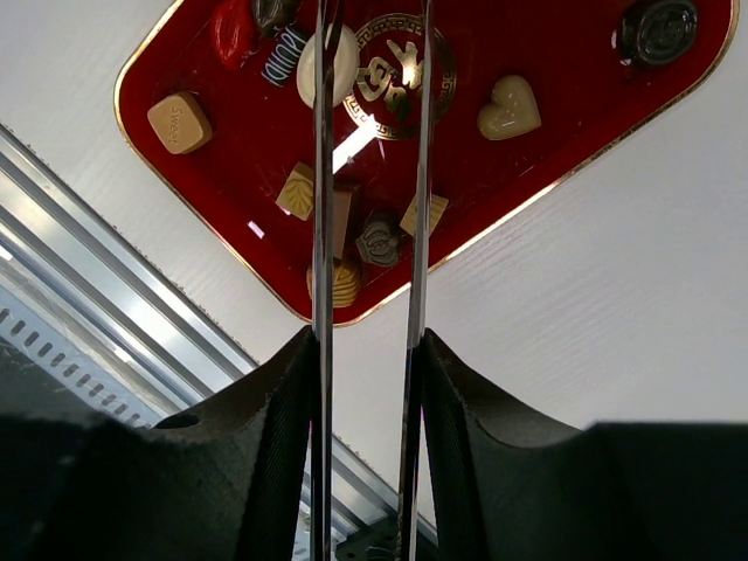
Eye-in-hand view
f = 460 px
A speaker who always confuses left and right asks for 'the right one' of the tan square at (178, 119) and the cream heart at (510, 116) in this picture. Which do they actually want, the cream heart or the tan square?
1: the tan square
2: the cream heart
1: the tan square
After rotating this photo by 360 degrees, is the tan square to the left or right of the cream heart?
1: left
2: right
1: left
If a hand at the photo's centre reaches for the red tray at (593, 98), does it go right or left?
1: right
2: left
1: right
